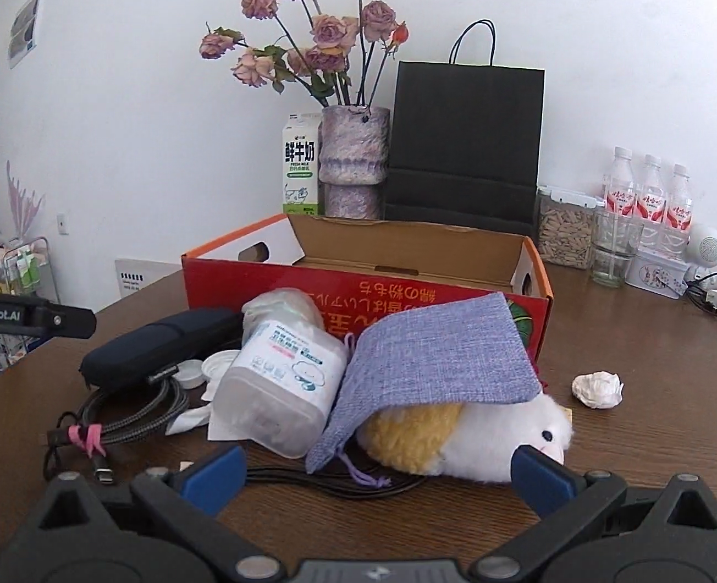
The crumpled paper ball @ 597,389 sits 26.3 cm from the camera.
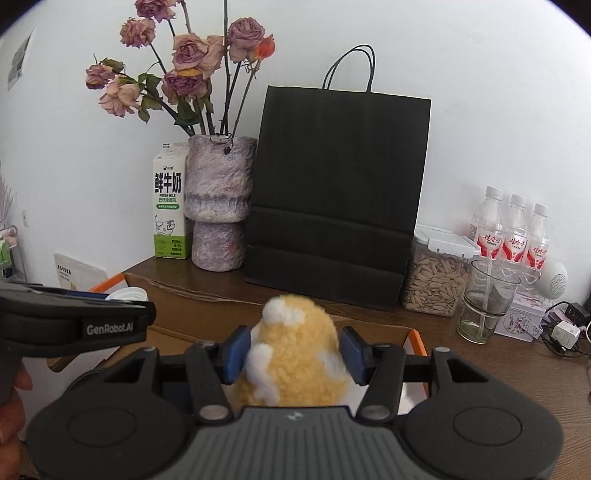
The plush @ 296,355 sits 11.1 cm from the camera.
